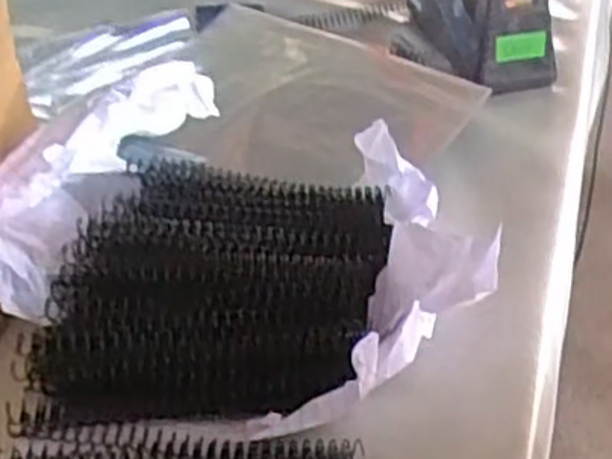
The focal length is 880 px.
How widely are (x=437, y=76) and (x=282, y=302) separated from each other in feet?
0.873

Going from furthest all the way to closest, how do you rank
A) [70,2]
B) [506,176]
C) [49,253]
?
[70,2], [506,176], [49,253]

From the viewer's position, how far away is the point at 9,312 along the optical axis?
505 millimetres

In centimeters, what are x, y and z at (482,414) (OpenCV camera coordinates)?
(9.3, 9.8, 45.8)

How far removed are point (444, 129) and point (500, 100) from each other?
89 millimetres

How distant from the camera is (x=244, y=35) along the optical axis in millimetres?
719

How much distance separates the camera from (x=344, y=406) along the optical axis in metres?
0.439

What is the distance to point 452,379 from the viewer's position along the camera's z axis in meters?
0.478

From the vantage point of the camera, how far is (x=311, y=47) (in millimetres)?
698

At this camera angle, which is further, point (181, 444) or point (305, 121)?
point (305, 121)

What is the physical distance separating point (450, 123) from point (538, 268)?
0.147m

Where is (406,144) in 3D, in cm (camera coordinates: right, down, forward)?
(7.6, -6.3, 65.6)

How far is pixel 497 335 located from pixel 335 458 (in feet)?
0.415

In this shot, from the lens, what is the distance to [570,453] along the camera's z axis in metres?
1.346

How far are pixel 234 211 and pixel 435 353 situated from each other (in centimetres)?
14.5

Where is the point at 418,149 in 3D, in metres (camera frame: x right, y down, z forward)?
(0.084, -0.059, 0.648)

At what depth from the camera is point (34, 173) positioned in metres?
0.524

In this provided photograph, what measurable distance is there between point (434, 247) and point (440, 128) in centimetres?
19.0

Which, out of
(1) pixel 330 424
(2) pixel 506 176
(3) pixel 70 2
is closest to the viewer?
(1) pixel 330 424

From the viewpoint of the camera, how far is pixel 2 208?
1.737 feet

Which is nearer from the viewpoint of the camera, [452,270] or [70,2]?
[452,270]

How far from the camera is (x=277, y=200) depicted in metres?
0.555

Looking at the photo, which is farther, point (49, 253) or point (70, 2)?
point (70, 2)
